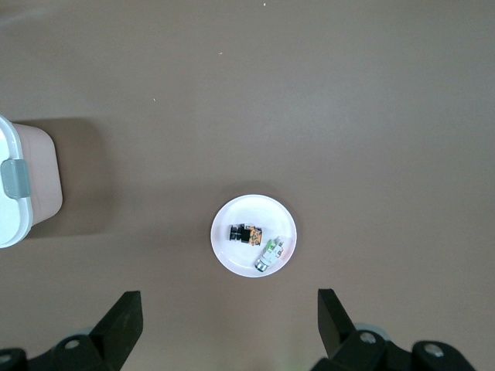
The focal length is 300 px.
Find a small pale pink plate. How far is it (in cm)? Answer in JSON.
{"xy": [231, 263], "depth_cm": 65.5}
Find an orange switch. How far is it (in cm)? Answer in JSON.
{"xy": [240, 233], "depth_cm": 62.8}
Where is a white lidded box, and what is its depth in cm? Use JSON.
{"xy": [16, 201], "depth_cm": 49.7}
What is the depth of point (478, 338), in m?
0.68
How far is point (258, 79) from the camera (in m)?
0.61
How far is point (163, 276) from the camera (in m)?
0.68
